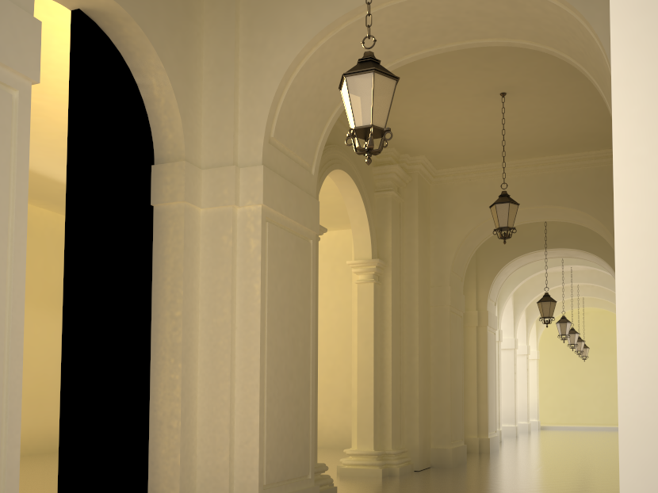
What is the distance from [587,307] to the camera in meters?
34.4

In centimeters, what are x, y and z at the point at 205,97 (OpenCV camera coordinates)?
(-136, -162, 811)

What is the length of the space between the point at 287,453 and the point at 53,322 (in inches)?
546

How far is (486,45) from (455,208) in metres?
7.41

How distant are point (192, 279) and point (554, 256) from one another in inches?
582

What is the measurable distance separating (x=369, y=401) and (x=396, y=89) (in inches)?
227

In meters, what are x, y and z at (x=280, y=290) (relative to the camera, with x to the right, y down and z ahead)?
(-0.55, 0.50, 7.89)

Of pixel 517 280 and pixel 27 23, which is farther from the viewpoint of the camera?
pixel 517 280

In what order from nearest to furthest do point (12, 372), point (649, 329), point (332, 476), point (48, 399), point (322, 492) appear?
point (649, 329)
point (12, 372)
point (322, 492)
point (332, 476)
point (48, 399)

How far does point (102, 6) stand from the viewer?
702 centimetres

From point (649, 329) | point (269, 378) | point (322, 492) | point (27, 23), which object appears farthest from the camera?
point (322, 492)

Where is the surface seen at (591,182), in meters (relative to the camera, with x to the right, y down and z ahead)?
(5.47, -1.31, 14.62)

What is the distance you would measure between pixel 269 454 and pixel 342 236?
48.0 feet

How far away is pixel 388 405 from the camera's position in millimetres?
13541

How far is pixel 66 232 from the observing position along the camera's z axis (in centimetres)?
662

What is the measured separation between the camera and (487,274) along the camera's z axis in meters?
19.6

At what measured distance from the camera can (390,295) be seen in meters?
14.0

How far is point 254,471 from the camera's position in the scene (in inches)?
278

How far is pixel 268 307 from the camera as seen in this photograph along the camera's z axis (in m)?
7.59

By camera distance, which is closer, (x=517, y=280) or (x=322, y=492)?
(x=322, y=492)

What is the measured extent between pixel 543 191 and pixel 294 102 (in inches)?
330

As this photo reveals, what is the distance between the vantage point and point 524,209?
15.3m

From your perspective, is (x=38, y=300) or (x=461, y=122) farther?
(x=38, y=300)
